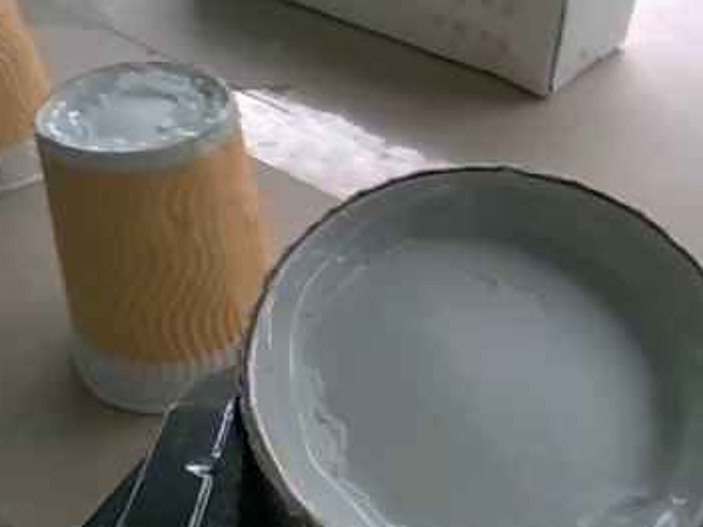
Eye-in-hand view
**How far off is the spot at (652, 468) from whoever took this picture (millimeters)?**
Roughly 74 millimeters from the viewpoint.

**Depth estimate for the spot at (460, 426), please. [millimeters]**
About 78 millimeters from the camera.

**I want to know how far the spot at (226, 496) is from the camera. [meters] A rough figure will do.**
0.07 meters.

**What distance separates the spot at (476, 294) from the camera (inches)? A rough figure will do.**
Roughly 3 inches.

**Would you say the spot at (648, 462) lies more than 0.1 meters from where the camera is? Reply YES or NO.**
NO

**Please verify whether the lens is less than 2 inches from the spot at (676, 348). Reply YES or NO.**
NO

